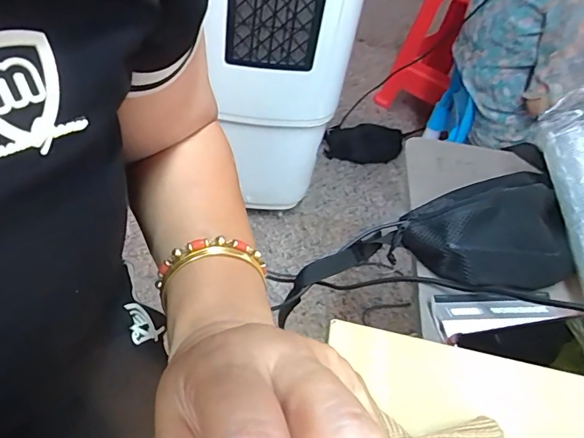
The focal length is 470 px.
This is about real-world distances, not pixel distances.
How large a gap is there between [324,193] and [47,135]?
1.324 metres

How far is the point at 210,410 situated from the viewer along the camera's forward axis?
0.380 ft

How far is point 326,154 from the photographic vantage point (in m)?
1.576

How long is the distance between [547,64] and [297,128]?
20.25 inches

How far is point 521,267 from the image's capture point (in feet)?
1.872

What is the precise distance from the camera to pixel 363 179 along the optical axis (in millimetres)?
1535

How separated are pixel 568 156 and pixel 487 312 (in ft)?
0.735

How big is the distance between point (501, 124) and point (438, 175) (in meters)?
0.570

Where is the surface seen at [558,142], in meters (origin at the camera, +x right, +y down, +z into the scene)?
(0.329, -0.092, 0.654)

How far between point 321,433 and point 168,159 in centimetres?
21.8

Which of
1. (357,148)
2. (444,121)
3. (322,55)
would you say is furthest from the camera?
(357,148)

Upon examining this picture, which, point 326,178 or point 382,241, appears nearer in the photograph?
point 382,241

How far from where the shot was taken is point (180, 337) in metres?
0.211

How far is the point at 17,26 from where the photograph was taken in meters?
0.141

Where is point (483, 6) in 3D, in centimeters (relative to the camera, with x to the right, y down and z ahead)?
(41.0, -45.9, 115.3)

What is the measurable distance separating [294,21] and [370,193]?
672mm

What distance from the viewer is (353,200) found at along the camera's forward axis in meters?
1.462

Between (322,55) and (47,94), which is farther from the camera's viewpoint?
(322,55)

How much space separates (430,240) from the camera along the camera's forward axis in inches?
21.71

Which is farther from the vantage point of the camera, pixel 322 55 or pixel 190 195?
pixel 322 55

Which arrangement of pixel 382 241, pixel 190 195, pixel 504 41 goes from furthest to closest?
1. pixel 504 41
2. pixel 382 241
3. pixel 190 195

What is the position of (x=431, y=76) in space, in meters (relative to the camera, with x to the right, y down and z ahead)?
(0.465, -0.484, 1.763)

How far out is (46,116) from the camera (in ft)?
0.491
